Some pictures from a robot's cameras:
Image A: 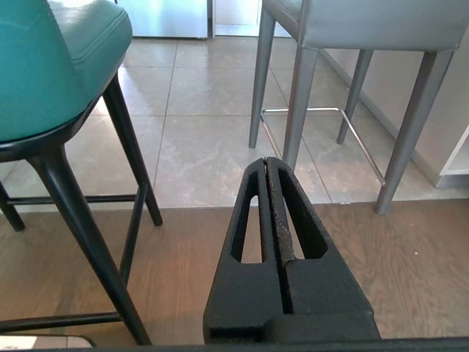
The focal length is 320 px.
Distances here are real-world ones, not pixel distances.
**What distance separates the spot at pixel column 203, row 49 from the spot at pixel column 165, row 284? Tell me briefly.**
Around 71.4 in, point to point.

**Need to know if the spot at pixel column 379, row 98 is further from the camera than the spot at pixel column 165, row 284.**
yes

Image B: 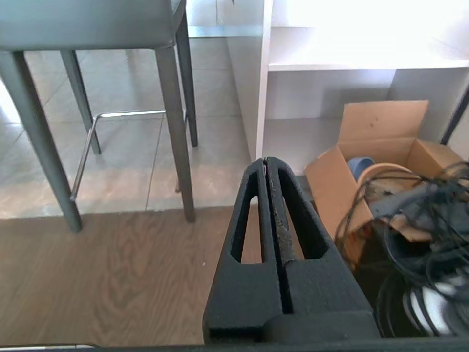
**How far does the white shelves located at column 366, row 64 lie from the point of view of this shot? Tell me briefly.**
30.6 in, roughly.

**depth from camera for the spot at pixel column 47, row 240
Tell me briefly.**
About 36.7 in from the camera.

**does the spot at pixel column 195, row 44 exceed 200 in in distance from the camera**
no

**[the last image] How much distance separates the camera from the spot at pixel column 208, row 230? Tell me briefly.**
Around 37.7 in.

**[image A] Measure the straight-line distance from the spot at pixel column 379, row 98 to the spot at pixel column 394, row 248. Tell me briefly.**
Around 31.0 in, point to point.

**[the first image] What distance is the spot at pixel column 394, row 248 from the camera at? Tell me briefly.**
About 36.4 in from the camera.

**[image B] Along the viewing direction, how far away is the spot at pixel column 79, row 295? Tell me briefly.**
31.4 in from the camera.

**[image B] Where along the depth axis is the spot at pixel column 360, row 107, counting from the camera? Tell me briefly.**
I'd say 33.5 in.

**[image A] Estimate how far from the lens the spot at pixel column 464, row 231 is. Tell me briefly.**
Somewhere near 39.1 in.

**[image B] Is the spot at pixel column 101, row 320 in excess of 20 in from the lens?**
yes

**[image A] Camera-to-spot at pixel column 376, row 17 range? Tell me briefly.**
Looks like 25.1 in.

